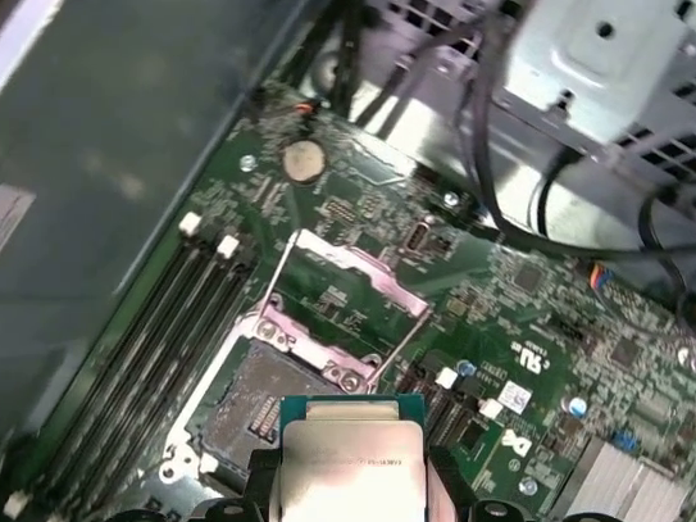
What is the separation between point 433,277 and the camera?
0.249m

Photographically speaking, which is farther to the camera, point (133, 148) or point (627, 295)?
point (627, 295)

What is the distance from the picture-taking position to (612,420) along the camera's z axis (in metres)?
0.247

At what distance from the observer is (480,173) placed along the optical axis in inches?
8.38

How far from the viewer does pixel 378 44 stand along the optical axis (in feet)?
0.908

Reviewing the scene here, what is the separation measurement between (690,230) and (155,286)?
0.898 feet

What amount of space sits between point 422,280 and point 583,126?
10.2 cm

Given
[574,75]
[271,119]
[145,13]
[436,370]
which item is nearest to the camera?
[145,13]

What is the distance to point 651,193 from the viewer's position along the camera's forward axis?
247 millimetres

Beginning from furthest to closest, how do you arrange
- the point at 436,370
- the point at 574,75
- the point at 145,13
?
1. the point at 436,370
2. the point at 574,75
3. the point at 145,13

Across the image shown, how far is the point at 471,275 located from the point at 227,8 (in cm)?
15.8

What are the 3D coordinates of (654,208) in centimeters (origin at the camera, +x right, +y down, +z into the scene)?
(16.0, -2.7, 27.1)

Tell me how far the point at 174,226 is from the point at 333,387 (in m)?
0.109

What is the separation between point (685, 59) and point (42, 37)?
21.1cm

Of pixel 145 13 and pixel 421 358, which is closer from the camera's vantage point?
pixel 145 13

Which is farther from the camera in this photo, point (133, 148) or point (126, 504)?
point (126, 504)

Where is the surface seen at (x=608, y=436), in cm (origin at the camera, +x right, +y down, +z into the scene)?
(12.5, 8.4, 24.7)

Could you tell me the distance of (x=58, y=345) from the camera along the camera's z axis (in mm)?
210

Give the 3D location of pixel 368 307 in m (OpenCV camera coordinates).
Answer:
(0.010, 0.022, 0.246)

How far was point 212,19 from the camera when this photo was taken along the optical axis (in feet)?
0.591

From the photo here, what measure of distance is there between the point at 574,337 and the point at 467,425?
0.214ft

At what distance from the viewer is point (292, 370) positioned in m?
0.237

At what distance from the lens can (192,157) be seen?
232 mm
